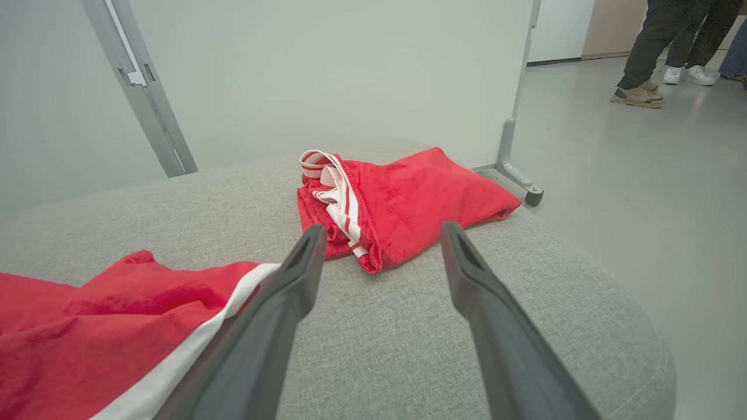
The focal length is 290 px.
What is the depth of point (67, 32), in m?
0.52
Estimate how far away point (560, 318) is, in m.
0.21
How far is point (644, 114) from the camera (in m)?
1.73
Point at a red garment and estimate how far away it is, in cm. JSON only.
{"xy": [382, 206], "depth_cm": 27.9}
